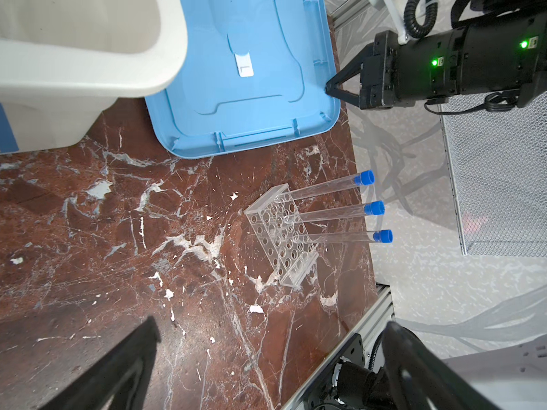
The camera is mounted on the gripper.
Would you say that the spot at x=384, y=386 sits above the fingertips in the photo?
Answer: no
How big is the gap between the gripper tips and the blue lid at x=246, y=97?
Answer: ~27.9 centimeters
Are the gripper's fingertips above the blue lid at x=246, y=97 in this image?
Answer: no
